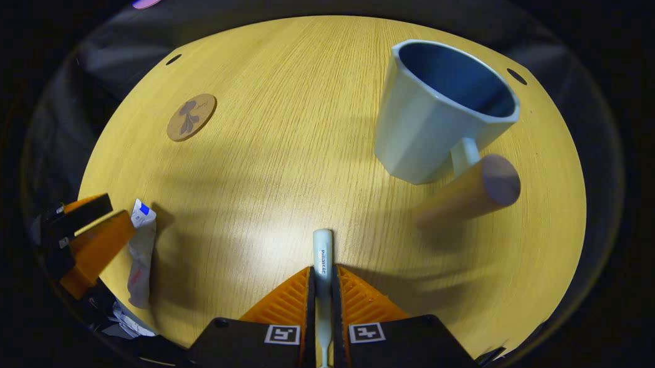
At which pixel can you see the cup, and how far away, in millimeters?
[440,114], 76 millimeters

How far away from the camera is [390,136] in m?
0.125

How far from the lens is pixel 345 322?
7.0 cm

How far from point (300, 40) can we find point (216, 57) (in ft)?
0.576

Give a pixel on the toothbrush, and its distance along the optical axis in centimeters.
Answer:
(323, 258), 14.0 centimeters

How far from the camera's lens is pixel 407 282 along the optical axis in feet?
0.458

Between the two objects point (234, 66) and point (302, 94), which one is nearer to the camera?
point (302, 94)

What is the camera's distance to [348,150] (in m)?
0.182

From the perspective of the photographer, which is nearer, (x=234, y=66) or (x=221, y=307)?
(x=221, y=307)

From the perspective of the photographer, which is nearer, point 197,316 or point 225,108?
point 197,316

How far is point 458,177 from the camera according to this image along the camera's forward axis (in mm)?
80

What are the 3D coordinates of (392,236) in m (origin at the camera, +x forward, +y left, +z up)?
(0.154, -0.054, -0.049)

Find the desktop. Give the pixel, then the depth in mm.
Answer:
(298, 146), 188 mm

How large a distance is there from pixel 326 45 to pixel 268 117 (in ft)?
0.626

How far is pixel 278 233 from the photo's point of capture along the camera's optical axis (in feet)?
0.532

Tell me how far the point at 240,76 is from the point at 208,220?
0.235 metres

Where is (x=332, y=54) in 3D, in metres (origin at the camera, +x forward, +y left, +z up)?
(0.239, -0.009, 0.218)

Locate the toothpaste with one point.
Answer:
[141,258]

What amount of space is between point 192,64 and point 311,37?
0.888 feet

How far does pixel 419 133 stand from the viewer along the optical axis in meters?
0.098

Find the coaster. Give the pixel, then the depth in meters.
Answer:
[191,117], 0.215 meters

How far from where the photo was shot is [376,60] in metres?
0.228
